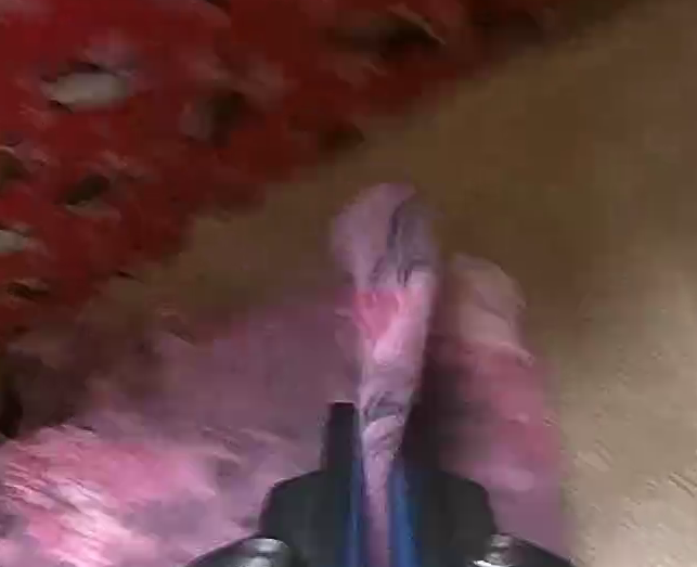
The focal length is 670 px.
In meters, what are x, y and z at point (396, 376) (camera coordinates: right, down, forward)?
(0.008, 0.016, 0.111)

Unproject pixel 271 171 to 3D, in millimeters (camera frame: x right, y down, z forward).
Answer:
(-31, -45, 268)

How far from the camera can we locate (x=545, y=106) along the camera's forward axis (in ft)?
0.54

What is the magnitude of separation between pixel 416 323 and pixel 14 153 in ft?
0.73

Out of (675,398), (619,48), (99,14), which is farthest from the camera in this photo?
(99,14)

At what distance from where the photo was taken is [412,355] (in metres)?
0.11

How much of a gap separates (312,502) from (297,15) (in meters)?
0.16

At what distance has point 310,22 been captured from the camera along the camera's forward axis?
0.689 feet

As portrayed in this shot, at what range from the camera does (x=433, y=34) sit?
0.21 meters

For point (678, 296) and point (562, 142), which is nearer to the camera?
point (678, 296)

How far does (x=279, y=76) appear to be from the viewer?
0.23 m

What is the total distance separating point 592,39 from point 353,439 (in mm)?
124

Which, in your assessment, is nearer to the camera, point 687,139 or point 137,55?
point 687,139

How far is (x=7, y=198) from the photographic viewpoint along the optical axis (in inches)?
11.14

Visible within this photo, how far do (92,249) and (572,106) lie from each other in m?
0.24

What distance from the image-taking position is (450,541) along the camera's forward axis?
8.6cm

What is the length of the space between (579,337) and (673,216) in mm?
31

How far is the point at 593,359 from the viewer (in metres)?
0.12

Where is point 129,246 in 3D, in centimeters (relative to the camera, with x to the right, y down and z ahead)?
(-10.5, -1.7, 30.8)

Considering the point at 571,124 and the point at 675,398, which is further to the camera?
the point at 571,124

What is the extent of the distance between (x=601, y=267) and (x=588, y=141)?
3.5 centimetres

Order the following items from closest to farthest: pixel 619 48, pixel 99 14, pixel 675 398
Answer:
pixel 675 398 < pixel 619 48 < pixel 99 14

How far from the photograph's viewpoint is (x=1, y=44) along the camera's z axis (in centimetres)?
21.2
